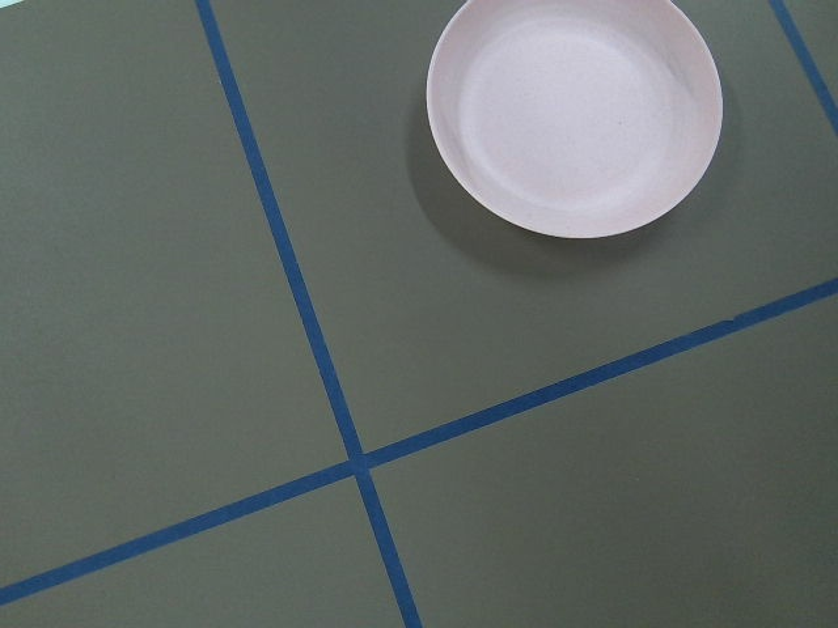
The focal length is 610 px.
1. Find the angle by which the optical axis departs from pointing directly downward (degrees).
9 degrees.
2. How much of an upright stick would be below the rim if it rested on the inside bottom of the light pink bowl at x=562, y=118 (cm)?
1.9 cm.
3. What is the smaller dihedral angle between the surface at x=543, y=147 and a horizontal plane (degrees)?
1 degree.
